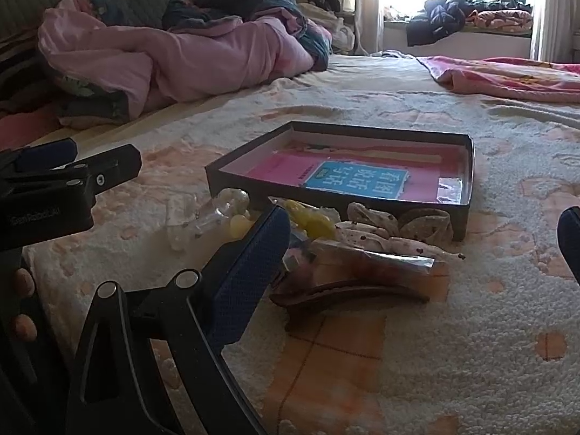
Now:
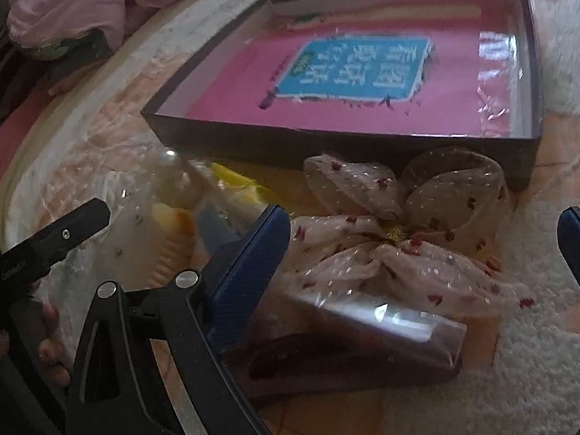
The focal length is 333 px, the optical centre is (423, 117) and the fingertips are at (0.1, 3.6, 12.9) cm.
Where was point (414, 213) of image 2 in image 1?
[404, 232]
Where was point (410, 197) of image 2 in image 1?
[403, 227]
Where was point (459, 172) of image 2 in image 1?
[428, 216]
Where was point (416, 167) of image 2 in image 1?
[404, 218]
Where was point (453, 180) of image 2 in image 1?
[425, 218]
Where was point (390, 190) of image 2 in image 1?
[394, 221]
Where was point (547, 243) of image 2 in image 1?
[474, 257]
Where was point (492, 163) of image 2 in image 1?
[445, 213]
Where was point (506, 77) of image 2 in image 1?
[455, 195]
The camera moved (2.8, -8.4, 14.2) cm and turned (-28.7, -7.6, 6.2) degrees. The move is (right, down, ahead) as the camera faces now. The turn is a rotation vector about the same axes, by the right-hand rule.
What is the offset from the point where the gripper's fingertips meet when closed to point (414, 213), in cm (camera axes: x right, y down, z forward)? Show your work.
Match in image 1: (404, 232)
Lens distortion: small
With the camera's turn undone = (404, 232) rotated by (28.7, 7.6, -6.2) degrees = (452, 59)
Parallax in y = 59 - 213 = -154 px
Pixels from centre = 59 - 117 = -58 px
Depth = (focal length * move down - pixels from centre * move ahead) / parallax = (333 * (-8.4) - (-58) * 14.2) / (-154) = (-2797.2 - (-823.6)) / (-154) = -1973.6 / (-154) = 12.8 cm
Right of the camera = (x - centre x) * depth / focal length = (414 - 423) * 12.8 / 333 = -0.3 cm
Down from the camera = (y - centre y) * depth / focal length = (213 - 117) * 12.8 / 333 = 3.7 cm
From the fingertips = (right, down, depth) - fingertips = (-0.3, 3.7, 12.8) - (0.1, 3.6, 12.9) = (-0.4, 0.1, -0.1) cm
Between the fingers? yes
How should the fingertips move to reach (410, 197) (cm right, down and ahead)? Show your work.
Match in image 1: (403, 227)
Lens distortion: small
With the camera's turn undone = (403, 227) rotated by (28.7, 7.6, -6.2) degrees = (451, 55)
Parallax in y = 55 - 197 = -142 px
Pixels from centre = 55 - 117 = -62 px
Depth = (focal length * move down - pixels from centre * move ahead) / parallax = (333 * (-8.4) - (-62) * 14.2) / (-142) = (-2797.2 - (-880.4)) / (-142) = -1916.8 / (-142) = 13.5 cm
Right of the camera = (x - centre x) * depth / focal length = (410 - 423) * 13.5 / 333 = -0.5 cm
Down from the camera = (y - centre y) * depth / focal length = (197 - 117) * 13.5 / 333 = 3.2 cm
From the fingertips = (right, down, depth) - fingertips = (-0.5, 3.2, 13.5) - (0.1, 3.6, 12.9) = (-0.6, -0.4, 0.6) cm
Between the fingers? maybe
